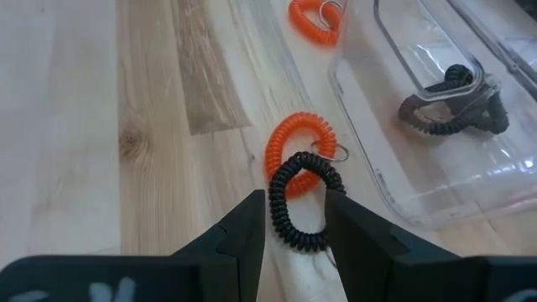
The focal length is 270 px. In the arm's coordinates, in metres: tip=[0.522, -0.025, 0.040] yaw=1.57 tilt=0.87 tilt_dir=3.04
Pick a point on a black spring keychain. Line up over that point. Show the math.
Black spring keychain: pixel (295, 205)
Where the gripper would land: (280, 224)
Gap right in the picture: about 0.011 m
Gap up in the picture: about 0.013 m
Picture right, in the arm's axes = (cos(yaw), sin(yaw)) = (cos(1.57), sin(1.57)) = (0.001, 1.000)
Picture up, in the arm's axes = (-sin(yaw), cos(yaw)) = (-1.000, 0.001)
Move = gap right * picture right + gap up * picture up = 0.011 * (0.001, 1.000) + 0.013 * (-1.000, 0.001) = (-0.013, 0.011) m
New position = tip + move = (0.522, -0.025) + (-0.013, 0.011) = (0.509, -0.014) m
Length of the move = sqrt((-0.013)^2 + 0.011^2) = 0.017 m
Lined up before moving (within 0.02 m)? 0.017 < 0.02, so yes
